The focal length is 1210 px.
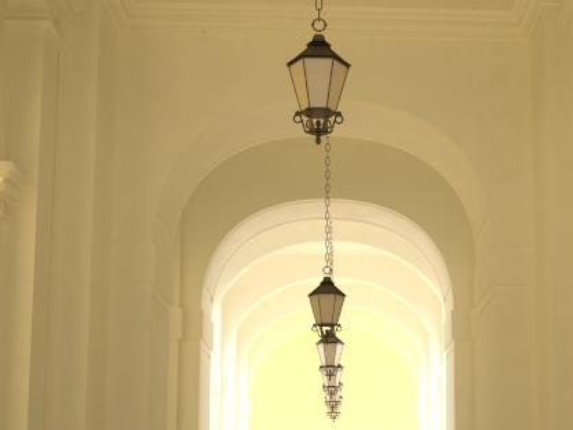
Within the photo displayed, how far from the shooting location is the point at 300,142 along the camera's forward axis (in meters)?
17.8

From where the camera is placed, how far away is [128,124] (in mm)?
13294

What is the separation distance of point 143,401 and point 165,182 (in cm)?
235

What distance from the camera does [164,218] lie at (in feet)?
44.7

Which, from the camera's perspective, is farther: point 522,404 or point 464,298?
point 464,298

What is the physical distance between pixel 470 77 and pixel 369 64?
1.11 metres

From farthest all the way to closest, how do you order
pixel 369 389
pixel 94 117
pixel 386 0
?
pixel 369 389 > pixel 386 0 > pixel 94 117

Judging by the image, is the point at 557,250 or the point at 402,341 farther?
the point at 402,341

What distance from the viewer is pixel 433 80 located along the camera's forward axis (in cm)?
1327

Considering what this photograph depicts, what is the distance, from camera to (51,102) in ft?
39.1

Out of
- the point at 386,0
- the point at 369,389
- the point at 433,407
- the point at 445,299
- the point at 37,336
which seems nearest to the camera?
the point at 37,336

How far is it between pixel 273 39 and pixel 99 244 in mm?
2995

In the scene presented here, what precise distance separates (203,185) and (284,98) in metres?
4.70

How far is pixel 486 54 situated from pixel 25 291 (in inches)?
220

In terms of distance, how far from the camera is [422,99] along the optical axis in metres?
13.2

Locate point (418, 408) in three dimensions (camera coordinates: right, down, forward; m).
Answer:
(3.66, 5.42, 33.37)

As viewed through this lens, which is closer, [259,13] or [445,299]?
[259,13]

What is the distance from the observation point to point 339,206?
59.2 ft

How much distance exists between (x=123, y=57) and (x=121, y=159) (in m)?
1.13

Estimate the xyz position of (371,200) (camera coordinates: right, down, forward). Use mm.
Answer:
(1237, -208, 17611)

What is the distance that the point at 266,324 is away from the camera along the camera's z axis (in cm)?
3026

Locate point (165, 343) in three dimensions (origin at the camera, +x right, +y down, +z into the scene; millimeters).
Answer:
(-1354, 1471, 13904)

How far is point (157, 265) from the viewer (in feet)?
43.0
